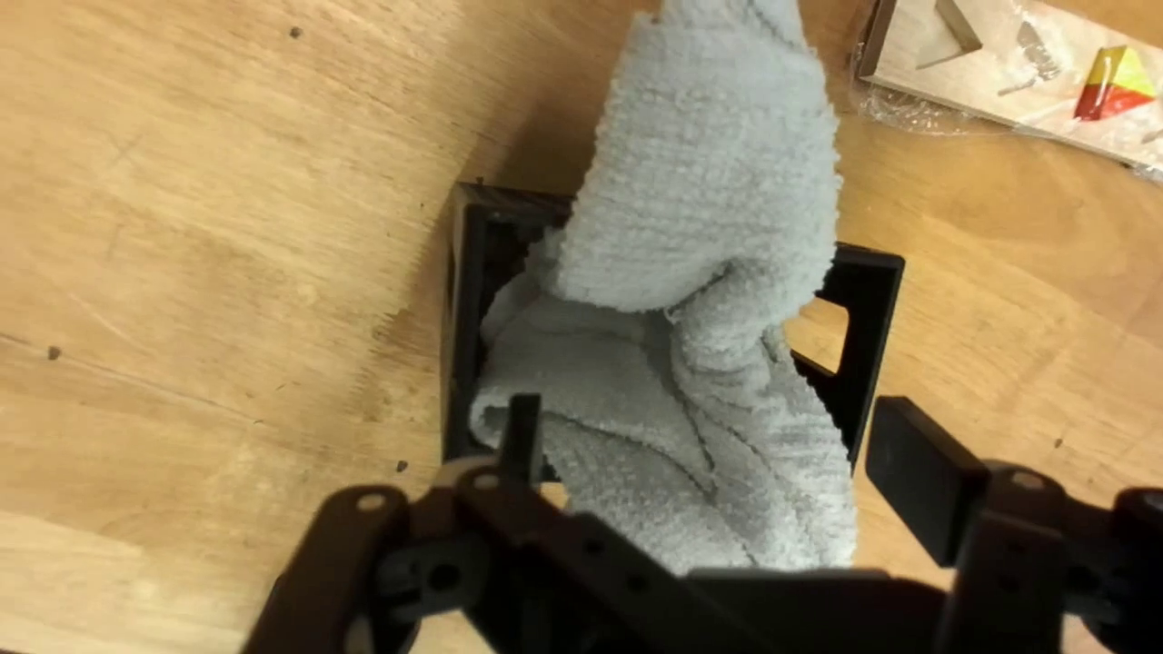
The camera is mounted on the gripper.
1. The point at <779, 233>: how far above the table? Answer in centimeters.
14.4 cm
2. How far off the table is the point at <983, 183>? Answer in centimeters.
0.0 cm
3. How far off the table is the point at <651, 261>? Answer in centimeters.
13.4 cm
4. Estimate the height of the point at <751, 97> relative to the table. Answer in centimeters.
14.9 cm
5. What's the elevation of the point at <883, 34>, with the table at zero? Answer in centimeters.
1.6 cm
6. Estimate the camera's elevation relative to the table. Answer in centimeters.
31.0 cm
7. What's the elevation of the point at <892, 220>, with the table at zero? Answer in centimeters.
0.0 cm
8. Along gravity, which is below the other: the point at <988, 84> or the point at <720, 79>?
The point at <988, 84>
